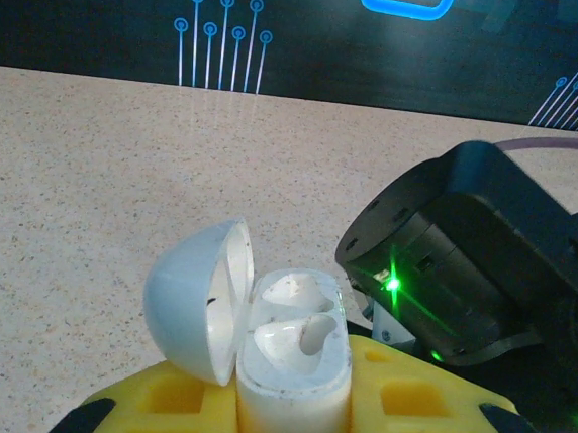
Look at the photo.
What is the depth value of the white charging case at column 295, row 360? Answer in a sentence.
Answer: In this image, the depth of the white charging case at column 295, row 360 is roughly 71 millimeters.
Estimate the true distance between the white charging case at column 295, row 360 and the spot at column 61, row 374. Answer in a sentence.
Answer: The Euclidean distance from the white charging case at column 295, row 360 to the spot at column 61, row 374 measures 288 millimeters.
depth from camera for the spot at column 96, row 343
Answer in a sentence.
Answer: The estimated depth of the spot at column 96, row 343 from the camera is 307 millimeters.
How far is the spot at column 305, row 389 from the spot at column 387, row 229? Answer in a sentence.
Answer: The vector from the spot at column 305, row 389 to the spot at column 387, row 229 has a length of 84 millimeters.
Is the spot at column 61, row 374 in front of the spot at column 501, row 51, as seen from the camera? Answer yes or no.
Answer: Yes.
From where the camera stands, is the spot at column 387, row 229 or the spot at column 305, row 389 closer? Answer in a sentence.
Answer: Between the spot at column 387, row 229 and the spot at column 305, row 389, the lens is nearest to the spot at column 305, row 389.
